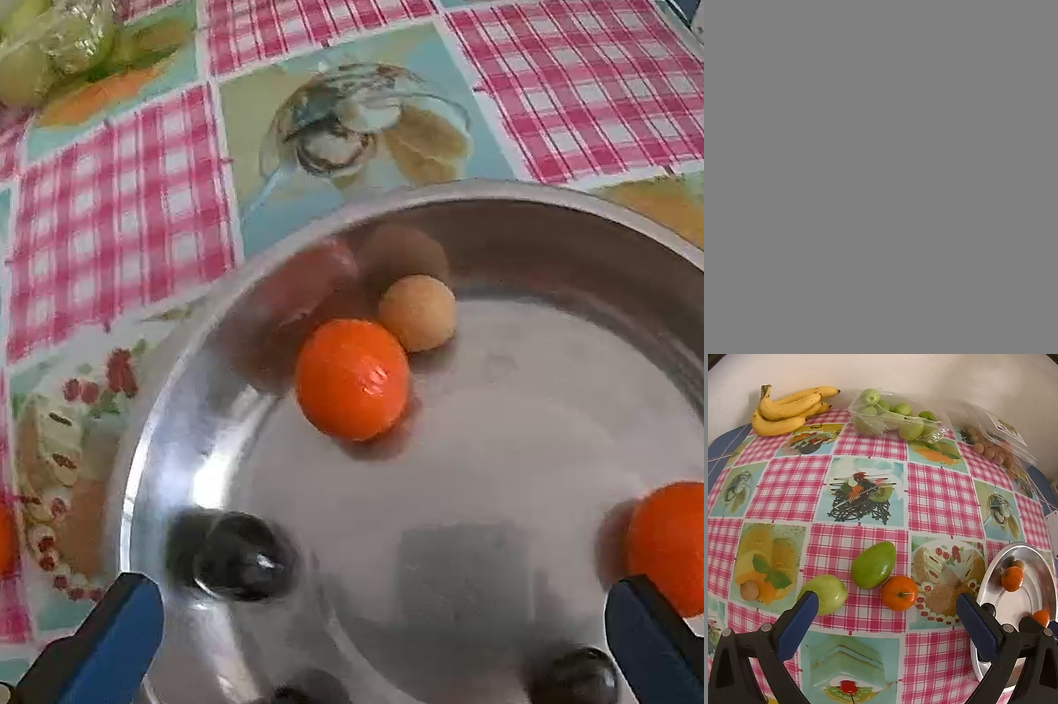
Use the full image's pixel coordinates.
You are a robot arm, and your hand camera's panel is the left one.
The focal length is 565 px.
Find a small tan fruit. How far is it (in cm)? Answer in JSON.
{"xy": [418, 313], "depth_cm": 17.5}
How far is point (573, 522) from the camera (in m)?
0.173
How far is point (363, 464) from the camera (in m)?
0.187
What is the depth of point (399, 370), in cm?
16.6
